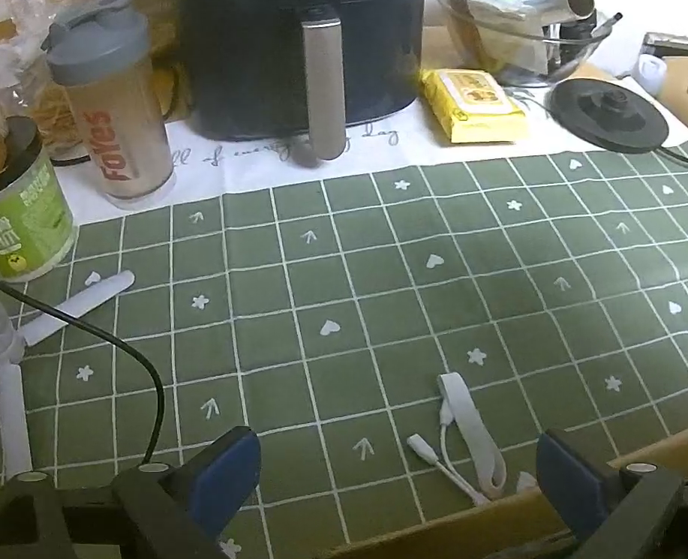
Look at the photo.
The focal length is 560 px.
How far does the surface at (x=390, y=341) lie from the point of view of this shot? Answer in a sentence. It's 40.9 cm away.
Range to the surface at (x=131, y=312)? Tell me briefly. Close to 43.1 cm.
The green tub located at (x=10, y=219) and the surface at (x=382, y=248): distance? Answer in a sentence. That's roughly 31.9 cm.
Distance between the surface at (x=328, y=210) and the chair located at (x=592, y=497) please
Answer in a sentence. I can't answer that: there isn't a chair in the photo.
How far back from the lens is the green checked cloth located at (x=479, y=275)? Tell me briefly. Approximately 44.8 cm.
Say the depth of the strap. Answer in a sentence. I'd estimate 34.7 cm.
